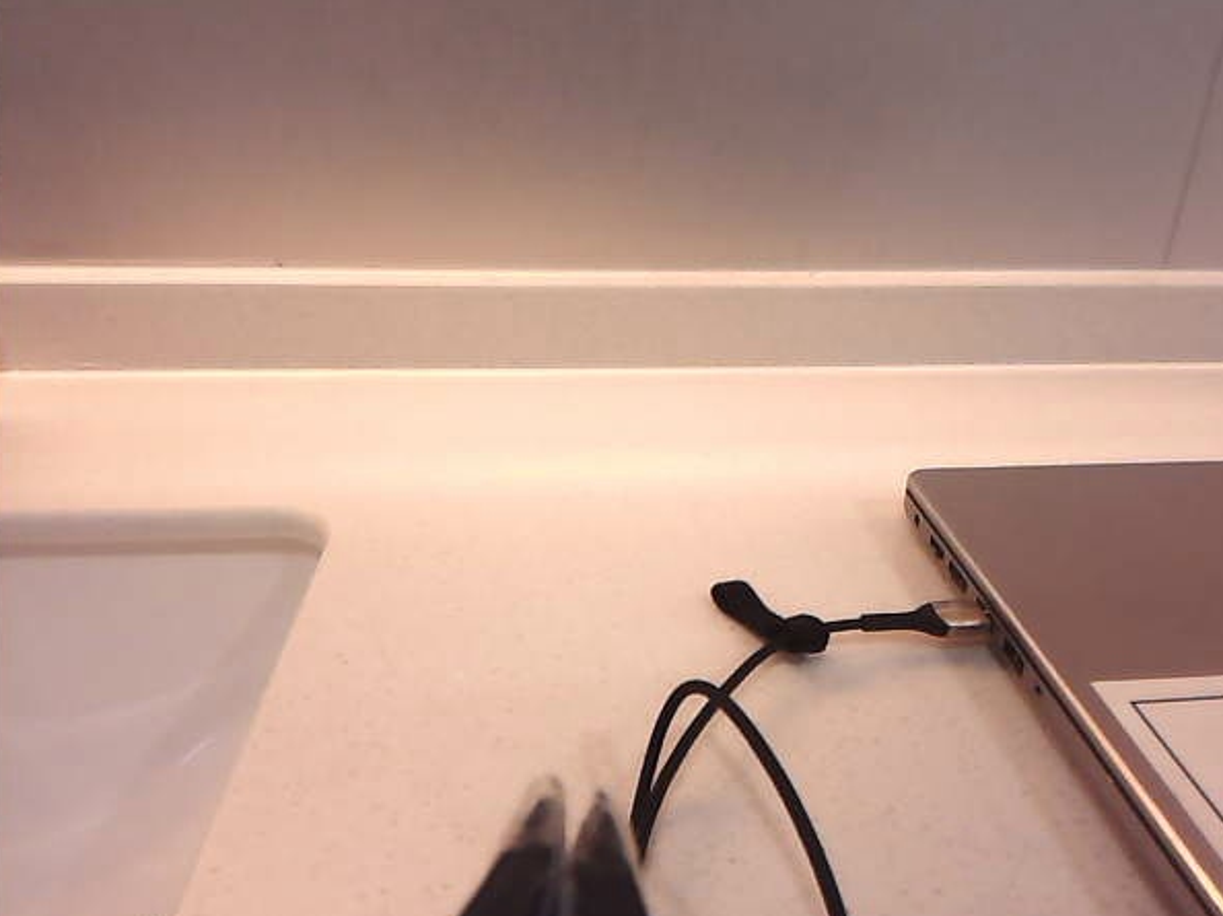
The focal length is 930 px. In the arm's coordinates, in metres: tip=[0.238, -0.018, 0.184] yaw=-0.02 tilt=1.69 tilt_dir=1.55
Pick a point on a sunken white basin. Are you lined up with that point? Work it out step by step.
Sunken white basin: at (130, 678)
Where the gripper would land if it went straight down: below the image
Gap right in the image ≈ -0.153 m
Gap up in the image ≈ 0.166 m
Image right, in the arm's axes = (cos(yaw), sin(yaw)) = (cos(-0.02), sin(-0.02)) = (1.000, -0.020)
Image up, in the arm's axes = (-sin(yaw), cos(yaw)) = (0.020, 1.000)
Move = gap right × image right + gap up × image up = -0.153 × (1.000, -0.020) + 0.166 × (0.020, 1.000) = (-0.150, 0.169) m
Goal = tip + move = (0.238, -0.018) + (-0.150, 0.169) = (0.088, 0.151) m
Length of the move = √((-0.150)² + 0.169²) = 0.226 m
Lined up (within 0.02 m)? 0.226 ≥ 0.02, so no
